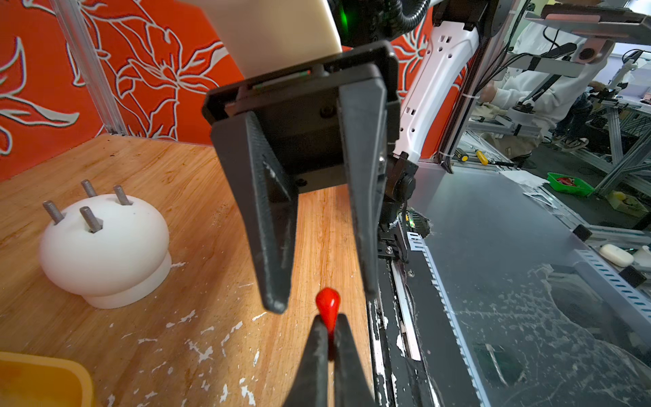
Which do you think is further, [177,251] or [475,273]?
[475,273]

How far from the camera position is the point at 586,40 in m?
0.523

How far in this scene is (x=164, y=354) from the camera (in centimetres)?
26.2

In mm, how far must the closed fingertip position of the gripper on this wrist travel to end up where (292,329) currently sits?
236

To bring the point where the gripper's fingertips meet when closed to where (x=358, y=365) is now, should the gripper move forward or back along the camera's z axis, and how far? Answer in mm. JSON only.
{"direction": "back", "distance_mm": 26}

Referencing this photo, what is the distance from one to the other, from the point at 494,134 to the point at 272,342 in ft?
4.273

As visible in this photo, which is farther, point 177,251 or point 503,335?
point 177,251

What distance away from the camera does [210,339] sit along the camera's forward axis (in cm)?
27.9

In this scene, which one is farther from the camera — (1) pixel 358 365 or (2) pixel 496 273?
(2) pixel 496 273

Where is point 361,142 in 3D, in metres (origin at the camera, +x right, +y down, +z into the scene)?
(0.014, -0.022, 0.097)

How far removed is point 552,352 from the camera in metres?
0.311

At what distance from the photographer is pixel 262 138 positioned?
0.383ft

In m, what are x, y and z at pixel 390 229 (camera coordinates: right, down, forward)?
(0.122, 0.061, 0.458)

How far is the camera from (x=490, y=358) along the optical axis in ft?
0.976

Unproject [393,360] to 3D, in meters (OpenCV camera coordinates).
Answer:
(0.080, 0.192, 0.286)

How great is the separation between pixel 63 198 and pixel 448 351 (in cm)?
69.9

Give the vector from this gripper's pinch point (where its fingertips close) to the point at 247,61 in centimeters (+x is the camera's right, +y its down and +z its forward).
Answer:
(-4.0, -11.2, 1.6)

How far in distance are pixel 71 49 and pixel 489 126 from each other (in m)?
1.513

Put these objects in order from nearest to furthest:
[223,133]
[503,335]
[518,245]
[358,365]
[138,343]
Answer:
1. [358,365]
2. [223,133]
3. [138,343]
4. [503,335]
5. [518,245]

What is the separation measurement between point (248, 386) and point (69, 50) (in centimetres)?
86.5

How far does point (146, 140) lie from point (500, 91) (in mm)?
1509

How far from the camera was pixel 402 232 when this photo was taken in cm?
45.9

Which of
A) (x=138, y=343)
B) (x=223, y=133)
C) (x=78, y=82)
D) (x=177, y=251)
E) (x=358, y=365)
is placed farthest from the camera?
(x=78, y=82)

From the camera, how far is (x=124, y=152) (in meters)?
0.589

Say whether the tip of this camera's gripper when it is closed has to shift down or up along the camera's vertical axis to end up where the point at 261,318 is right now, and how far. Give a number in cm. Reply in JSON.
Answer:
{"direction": "down", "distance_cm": 10.1}

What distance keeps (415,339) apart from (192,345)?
282 mm

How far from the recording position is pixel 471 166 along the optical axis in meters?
0.752
